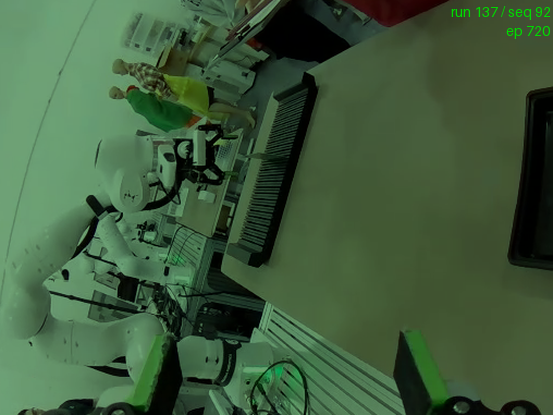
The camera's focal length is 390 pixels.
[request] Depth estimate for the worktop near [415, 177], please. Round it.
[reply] 54 centimetres
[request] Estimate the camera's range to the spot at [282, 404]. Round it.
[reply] 92 centimetres
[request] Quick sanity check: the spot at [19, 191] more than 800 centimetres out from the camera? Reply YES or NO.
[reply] NO
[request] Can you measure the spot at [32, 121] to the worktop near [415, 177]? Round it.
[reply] 525 centimetres
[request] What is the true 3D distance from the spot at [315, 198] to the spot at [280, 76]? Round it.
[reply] 349 centimetres
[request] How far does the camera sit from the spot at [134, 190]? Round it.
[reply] 85 centimetres
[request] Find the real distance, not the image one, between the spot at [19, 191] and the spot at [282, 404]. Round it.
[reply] 491 centimetres
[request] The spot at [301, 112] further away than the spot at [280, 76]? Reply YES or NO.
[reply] NO
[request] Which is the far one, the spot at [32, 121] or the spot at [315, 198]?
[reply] the spot at [32, 121]
